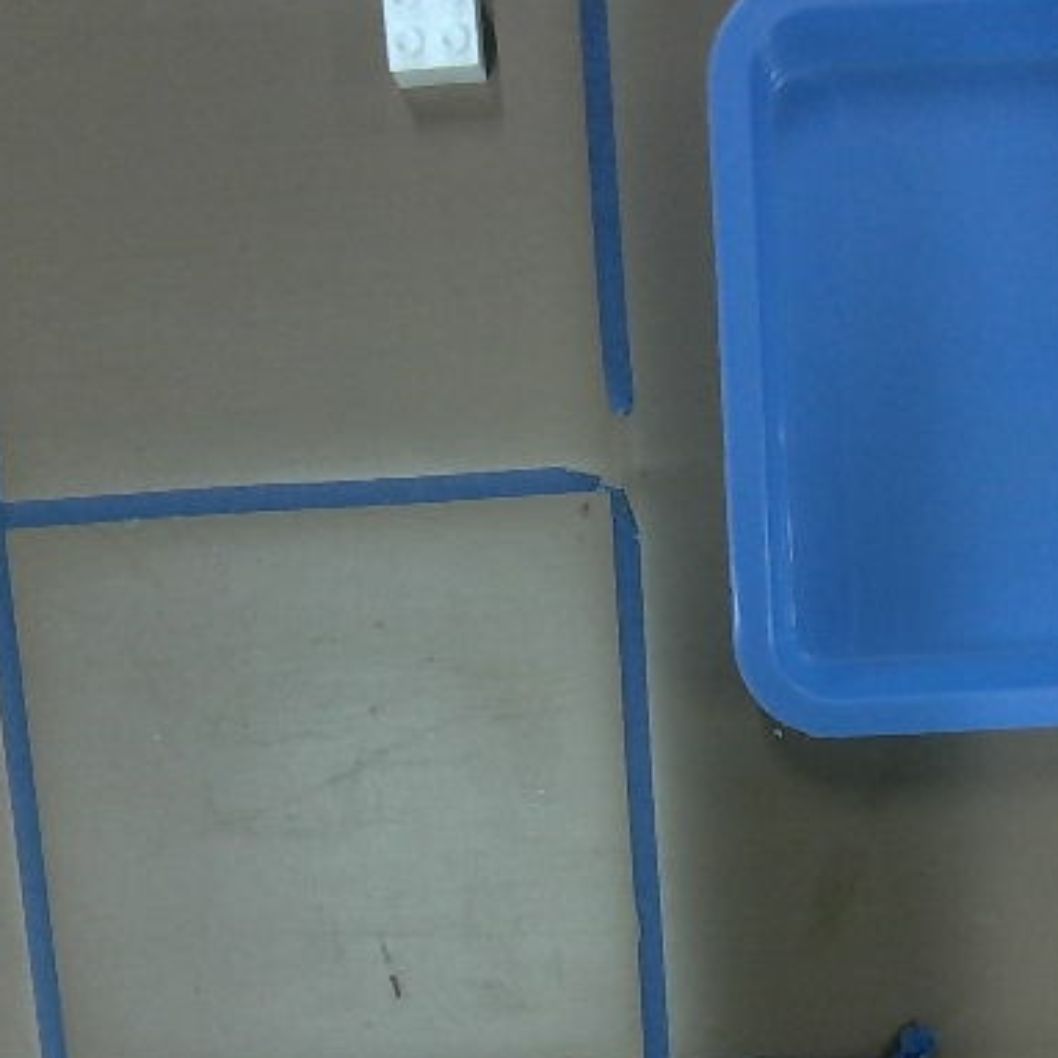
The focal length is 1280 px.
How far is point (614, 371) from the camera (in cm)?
47.9
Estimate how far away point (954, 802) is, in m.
0.50
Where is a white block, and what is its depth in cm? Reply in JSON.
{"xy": [437, 34], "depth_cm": 44.7}
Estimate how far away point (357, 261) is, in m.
0.47
